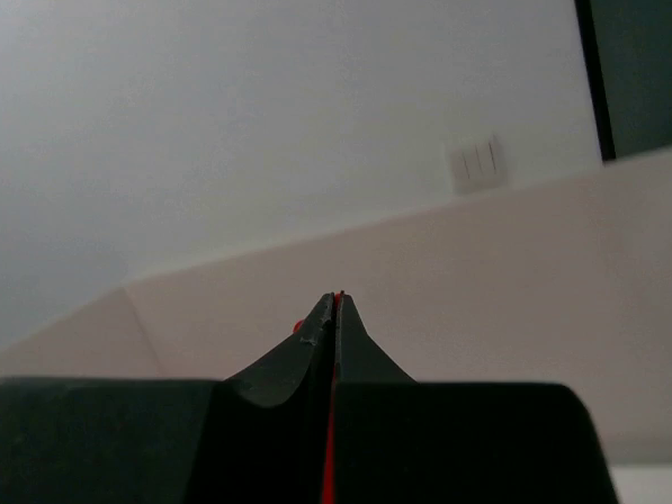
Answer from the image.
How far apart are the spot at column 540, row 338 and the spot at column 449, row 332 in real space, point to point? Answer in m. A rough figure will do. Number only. 0.16
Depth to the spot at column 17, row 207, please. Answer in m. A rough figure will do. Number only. 1.19
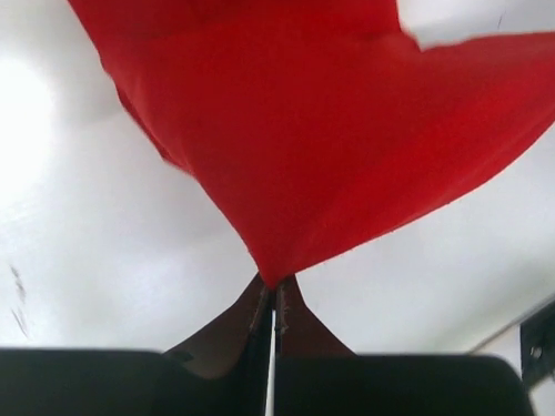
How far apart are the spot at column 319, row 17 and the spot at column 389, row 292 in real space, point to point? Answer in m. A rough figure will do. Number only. 0.25
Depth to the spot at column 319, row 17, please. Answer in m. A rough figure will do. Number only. 0.29
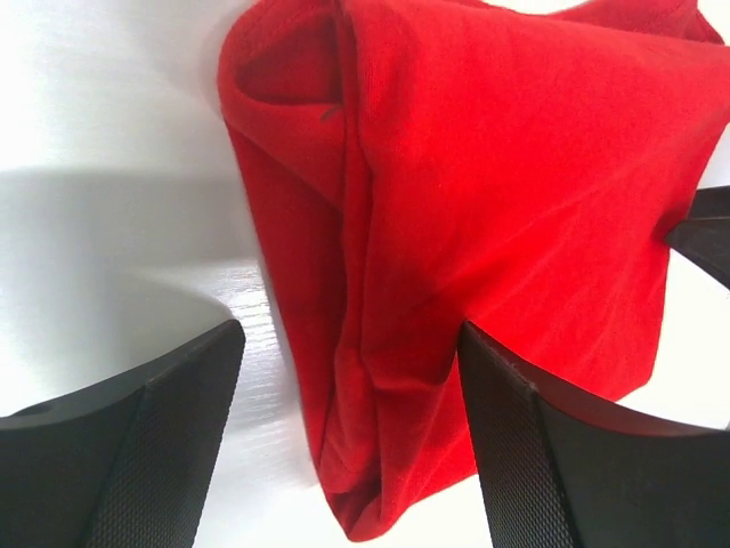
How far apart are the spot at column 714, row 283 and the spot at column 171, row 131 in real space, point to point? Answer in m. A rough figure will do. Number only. 0.44
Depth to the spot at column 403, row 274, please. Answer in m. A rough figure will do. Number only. 0.14
